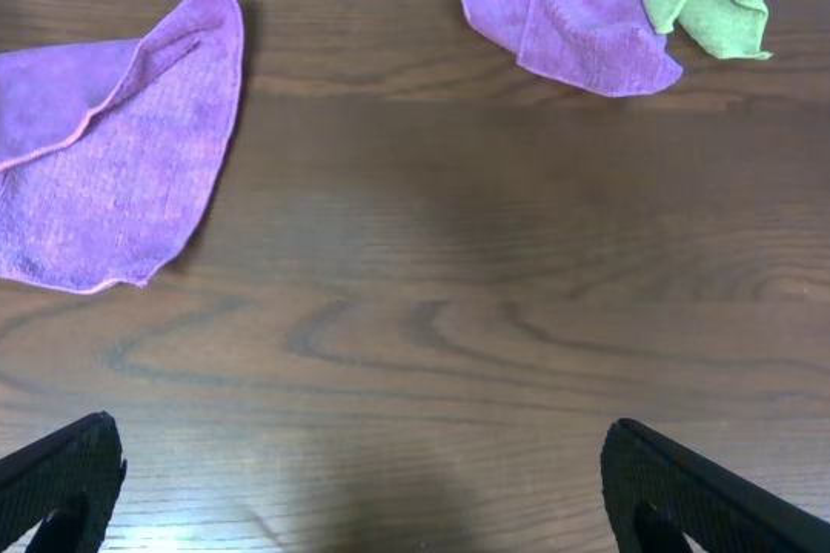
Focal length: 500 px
(1) Which gripper-frame move puts the fingers right at the fluffy purple terry cloth located at x=92, y=123 in cm? Positive means left and up and forward.
Solution: 22.2, 1.4, 35.4
